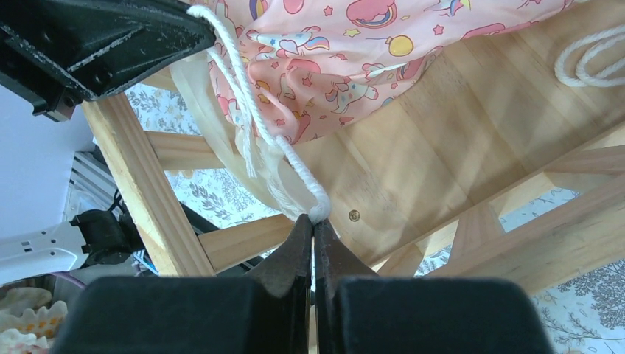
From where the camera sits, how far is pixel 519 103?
0.272 meters

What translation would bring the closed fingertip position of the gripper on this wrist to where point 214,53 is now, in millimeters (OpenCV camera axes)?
(-62, -97, 46)

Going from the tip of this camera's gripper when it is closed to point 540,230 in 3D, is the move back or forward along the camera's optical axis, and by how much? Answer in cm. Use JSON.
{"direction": "back", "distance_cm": 3.9}

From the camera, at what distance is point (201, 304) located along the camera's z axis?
3.2 cm

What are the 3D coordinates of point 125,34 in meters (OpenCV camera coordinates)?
(-0.103, -0.079, 0.171)

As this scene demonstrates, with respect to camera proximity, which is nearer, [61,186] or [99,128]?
[99,128]

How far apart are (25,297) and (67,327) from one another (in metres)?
1.064

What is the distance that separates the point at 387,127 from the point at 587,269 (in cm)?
23.8

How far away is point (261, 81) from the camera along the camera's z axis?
247 millimetres

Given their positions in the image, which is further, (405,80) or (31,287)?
(31,287)

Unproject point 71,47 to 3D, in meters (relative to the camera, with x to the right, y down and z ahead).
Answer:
(-0.135, -0.073, 0.173)

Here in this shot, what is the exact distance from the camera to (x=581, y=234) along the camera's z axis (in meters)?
0.098

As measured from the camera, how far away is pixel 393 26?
0.215 metres

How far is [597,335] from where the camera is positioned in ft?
1.098

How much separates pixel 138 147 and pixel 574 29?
340mm

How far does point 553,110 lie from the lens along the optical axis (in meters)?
0.261

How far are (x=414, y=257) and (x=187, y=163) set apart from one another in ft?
0.663

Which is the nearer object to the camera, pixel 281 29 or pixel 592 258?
pixel 592 258

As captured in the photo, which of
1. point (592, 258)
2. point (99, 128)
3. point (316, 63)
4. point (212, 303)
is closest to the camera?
point (212, 303)

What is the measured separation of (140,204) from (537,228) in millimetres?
199

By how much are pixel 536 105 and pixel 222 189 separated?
455 mm

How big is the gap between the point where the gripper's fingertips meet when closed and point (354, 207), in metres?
0.198

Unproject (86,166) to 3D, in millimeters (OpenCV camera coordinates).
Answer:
(-525, -33, 723)

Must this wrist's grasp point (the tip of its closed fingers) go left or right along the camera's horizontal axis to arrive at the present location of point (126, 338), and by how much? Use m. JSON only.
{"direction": "left", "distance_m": 0.017}

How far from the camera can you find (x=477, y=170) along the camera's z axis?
289mm

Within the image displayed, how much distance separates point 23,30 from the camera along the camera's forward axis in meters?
0.154

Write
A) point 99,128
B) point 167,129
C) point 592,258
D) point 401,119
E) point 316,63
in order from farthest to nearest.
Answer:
1. point 167,129
2. point 401,119
3. point 316,63
4. point 99,128
5. point 592,258
